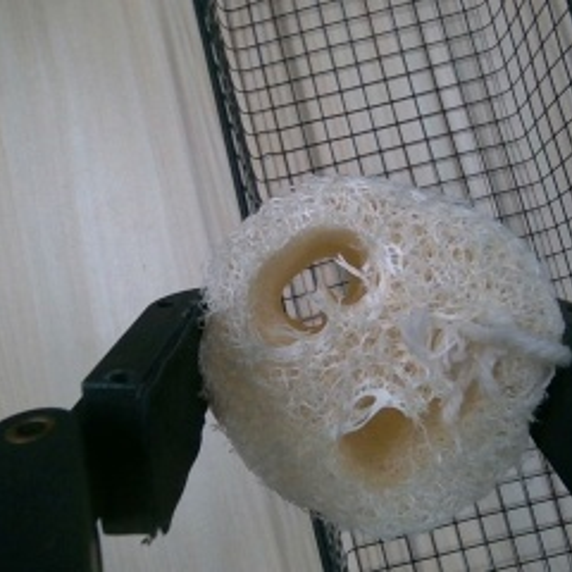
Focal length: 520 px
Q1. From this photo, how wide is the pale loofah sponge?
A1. 5.8 cm.

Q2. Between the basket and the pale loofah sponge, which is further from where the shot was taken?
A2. The basket.

